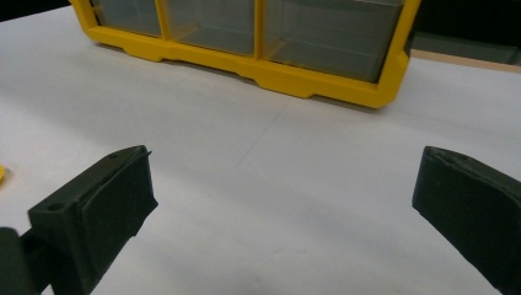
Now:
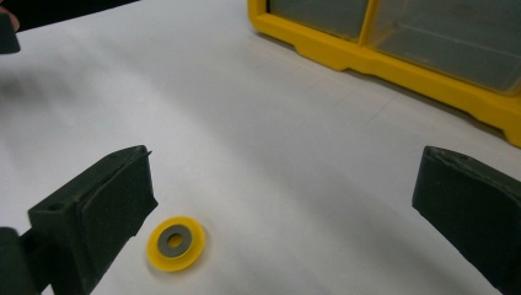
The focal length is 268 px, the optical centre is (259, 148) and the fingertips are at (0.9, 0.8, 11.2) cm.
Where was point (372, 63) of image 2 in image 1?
[173, 50]
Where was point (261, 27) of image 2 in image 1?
[95, 37]
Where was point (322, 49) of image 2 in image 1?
[141, 47]
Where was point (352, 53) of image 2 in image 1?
[159, 46]
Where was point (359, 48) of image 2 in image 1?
[165, 42]
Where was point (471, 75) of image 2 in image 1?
[229, 47]
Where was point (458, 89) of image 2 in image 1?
[223, 57]
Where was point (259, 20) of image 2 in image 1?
[92, 31]
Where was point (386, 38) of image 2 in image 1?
[188, 34]
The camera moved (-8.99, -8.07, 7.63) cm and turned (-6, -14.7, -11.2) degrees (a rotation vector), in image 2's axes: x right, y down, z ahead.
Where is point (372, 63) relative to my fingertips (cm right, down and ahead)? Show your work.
Same point in image 1: (173, 50)
Lens distortion: small
With the camera's turn undone = (173, 50) rotated by (6, 14.7, 11.2) degrees = (265, 13)
Disparity in x = 265 - 372 = -107 px
Pixels from centre = 265 - 259 = 6 px
Depth = (focal length * move right - pixels from centre * move ahead) / disparity = (268 * (-8.99) - 6 * 7.63) / (-107) = (-2409.32 - 45.78) / (-107) = -2455.1 / (-107) = 22.9 cm
Right of the camera = (x - centre x) * depth / focal length = (372 - 259) * 22.9 / 268 = 9.7 cm
Down from the camera = (y - centre y) * depth / focal length = (63 - 148) * 22.9 / 268 = -7.3 cm
Offset = (right, down, depth) - fingertips = (9.7, -7.3, 22.9) - (0.9, 0.8, 11.2) = (8.8, -8.1, 11.7) cm
Between the fingers? no
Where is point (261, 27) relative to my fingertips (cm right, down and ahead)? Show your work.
Same point in image 1: (95, 37)
Lens distortion: small
With the camera's turn undone = (95, 37) rotated by (6, 14.7, 11.2) degrees = (197, -6)
Disparity in x = 197 - 261 = -64 px
Pixels from centre = 197 - 259 = -62 px
Depth = (focal length * move right - pixels from centre * move ahead) / disparity = (268 * (-8.99) - (-62) * 7.63) / (-64) = (-2409.32 - (-473.06)) / (-64) = -1936.26 / (-64) = 30.3 cm
Right of the camera = (x - centre x) * depth / focal length = (261 - 259) * 30.3 / 268 = 0.2 cm
Down from the camera = (y - centre y) * depth / focal length = (27 - 148) * 30.3 / 268 = -13.7 cm
Offset = (right, down, depth) - fingertips = (0.2, -13.7, 30.3) - (0.9, 0.8, 11.2) = (-0.7, -14.5, 19.1) cm
Between the fingers? no
